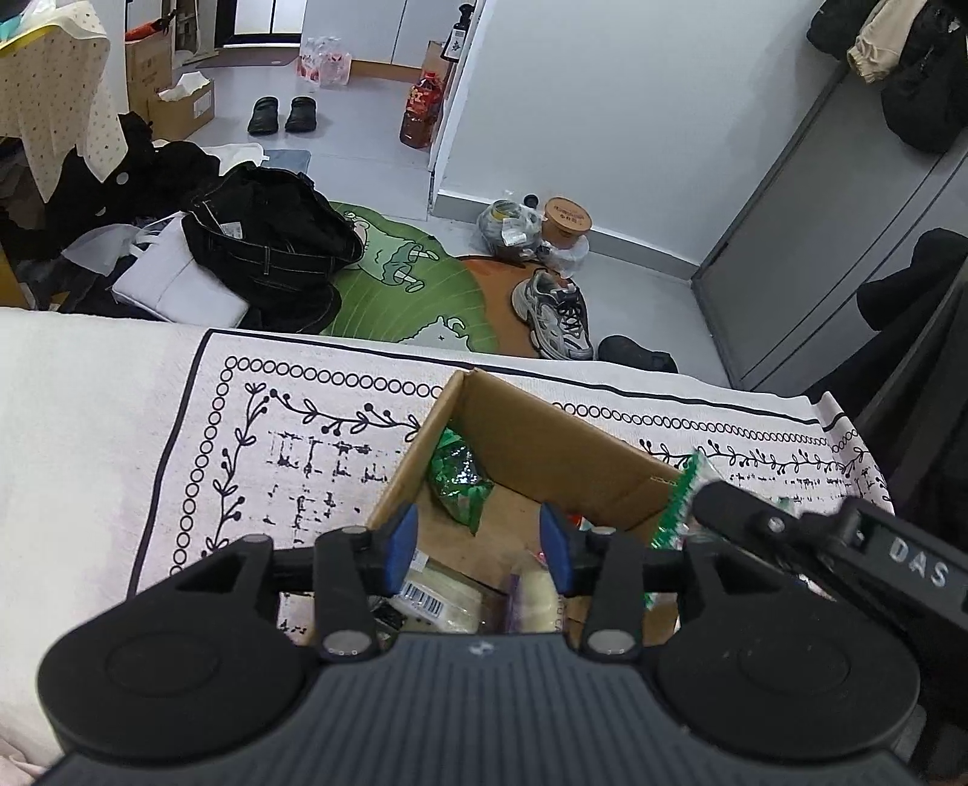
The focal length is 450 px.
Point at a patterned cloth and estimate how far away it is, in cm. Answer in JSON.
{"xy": [255, 436], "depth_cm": 28.1}
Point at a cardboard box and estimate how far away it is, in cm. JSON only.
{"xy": [548, 460], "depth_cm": 26.6}
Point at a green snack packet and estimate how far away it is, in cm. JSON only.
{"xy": [457, 478], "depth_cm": 26.0}
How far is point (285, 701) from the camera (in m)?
0.045
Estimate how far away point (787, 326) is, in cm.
100.1
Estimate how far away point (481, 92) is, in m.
0.926
